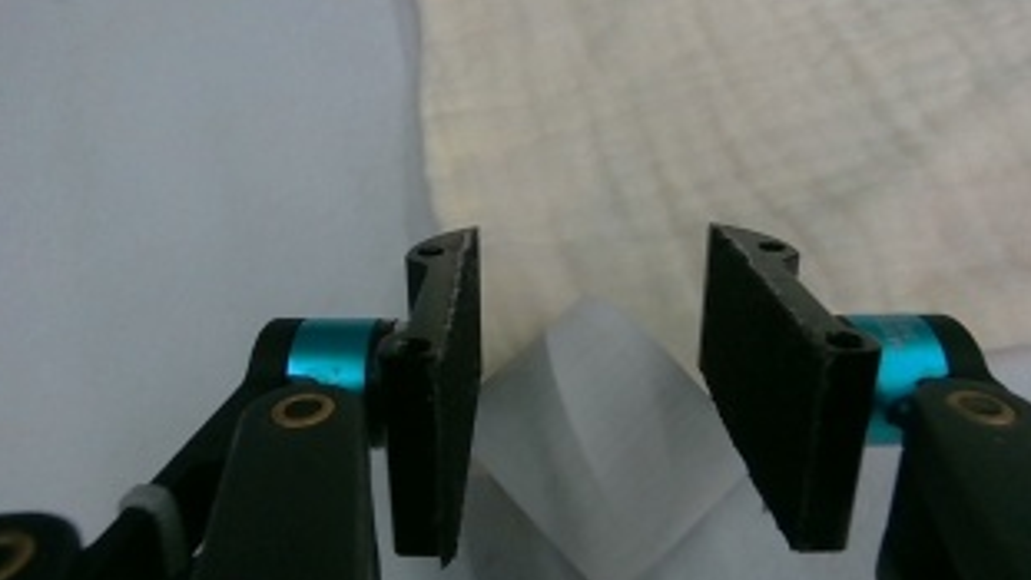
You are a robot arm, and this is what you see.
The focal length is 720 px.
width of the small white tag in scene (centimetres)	3.8
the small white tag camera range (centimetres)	11.7
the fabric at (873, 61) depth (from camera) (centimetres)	14.5
